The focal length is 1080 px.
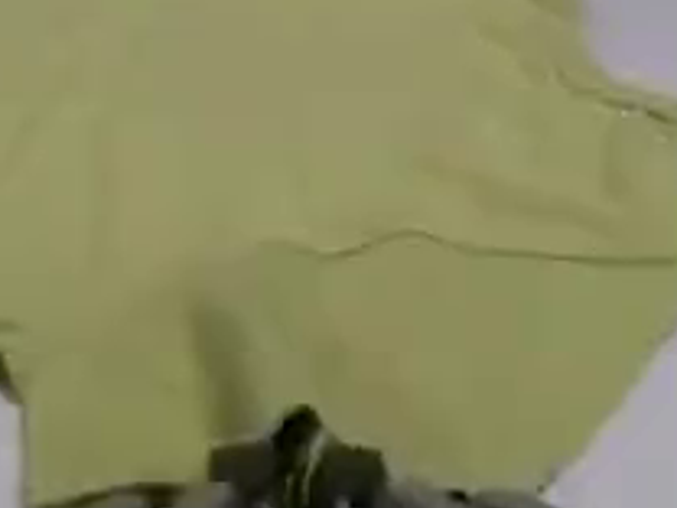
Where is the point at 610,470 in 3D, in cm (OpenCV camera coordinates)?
(6.2, 5.0, 25.2)

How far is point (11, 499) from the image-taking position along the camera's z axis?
0.235 m

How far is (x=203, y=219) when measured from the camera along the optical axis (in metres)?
0.343

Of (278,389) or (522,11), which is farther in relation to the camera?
(522,11)

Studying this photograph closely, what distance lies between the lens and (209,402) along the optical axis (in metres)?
0.260

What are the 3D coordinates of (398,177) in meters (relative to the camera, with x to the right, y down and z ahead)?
(0.020, -0.026, 0.374)

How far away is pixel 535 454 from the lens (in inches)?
10.04

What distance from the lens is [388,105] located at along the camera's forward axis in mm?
430

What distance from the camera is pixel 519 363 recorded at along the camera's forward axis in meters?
0.286

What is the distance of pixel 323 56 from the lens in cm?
47.6

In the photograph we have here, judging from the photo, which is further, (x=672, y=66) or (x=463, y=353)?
(x=672, y=66)

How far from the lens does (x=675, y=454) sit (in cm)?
25.9

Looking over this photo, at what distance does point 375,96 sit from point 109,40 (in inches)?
5.29

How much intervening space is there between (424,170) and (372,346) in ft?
0.366

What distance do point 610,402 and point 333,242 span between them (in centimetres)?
9.9

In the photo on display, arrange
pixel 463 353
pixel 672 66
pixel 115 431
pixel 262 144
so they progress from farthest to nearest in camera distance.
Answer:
pixel 672 66 → pixel 262 144 → pixel 463 353 → pixel 115 431

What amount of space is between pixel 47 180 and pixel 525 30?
9.69 inches

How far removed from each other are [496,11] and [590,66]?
7.3cm

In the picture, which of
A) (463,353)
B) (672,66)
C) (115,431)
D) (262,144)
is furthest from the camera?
(672,66)

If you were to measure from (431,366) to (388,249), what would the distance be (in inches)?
2.18

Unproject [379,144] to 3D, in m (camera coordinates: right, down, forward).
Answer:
(0.014, -0.040, 0.399)

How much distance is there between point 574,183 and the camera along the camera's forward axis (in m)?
0.376

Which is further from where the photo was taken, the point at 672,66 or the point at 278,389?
the point at 672,66
